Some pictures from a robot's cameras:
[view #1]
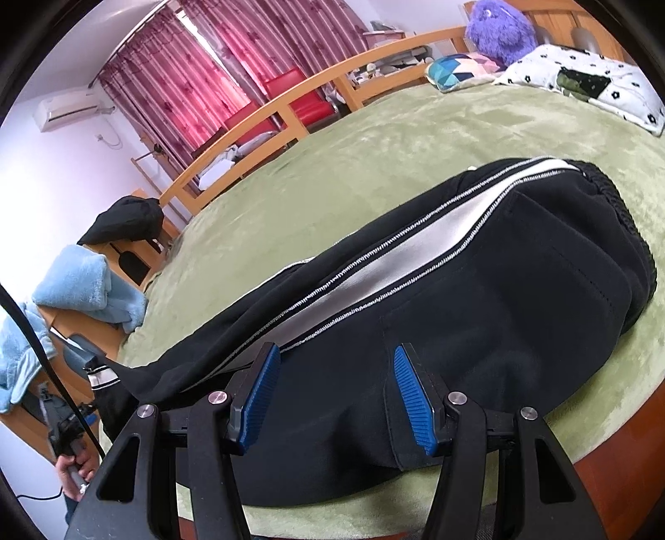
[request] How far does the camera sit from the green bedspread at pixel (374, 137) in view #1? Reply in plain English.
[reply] Looks like 61.6 cm.
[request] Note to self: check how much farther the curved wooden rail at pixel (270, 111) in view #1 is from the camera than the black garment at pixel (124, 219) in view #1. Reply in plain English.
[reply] By about 15.0 cm.
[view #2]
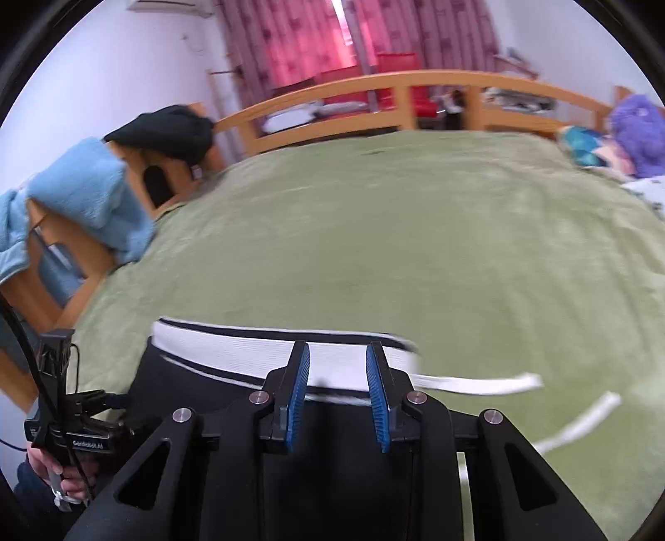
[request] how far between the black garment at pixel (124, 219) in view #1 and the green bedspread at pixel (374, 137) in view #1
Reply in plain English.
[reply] My estimate is 96.7 cm.
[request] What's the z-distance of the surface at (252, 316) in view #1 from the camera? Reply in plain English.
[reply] The camera is 23.0 cm from the surface at (252, 316) in view #1.
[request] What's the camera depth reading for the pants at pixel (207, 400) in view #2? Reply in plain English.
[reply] I'd estimate 16.5 cm.
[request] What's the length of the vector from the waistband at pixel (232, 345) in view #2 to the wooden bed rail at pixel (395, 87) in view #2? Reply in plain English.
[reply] My estimate is 92.6 cm.
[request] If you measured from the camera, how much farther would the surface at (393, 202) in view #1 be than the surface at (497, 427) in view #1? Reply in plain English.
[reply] 31.1 cm more distance.
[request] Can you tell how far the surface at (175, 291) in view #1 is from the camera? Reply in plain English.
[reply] The camera is 67.2 cm from the surface at (175, 291) in view #1.
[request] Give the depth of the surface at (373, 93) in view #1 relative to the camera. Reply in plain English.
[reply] It's 88.8 cm away.
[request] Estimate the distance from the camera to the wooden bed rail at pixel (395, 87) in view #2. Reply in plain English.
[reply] 68.1 cm from the camera.
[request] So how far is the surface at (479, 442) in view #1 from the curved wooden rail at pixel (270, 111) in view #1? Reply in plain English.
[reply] I'd say 117.7 cm.
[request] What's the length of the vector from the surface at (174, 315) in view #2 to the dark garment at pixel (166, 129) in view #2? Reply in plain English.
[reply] It comes to 66.6 cm.
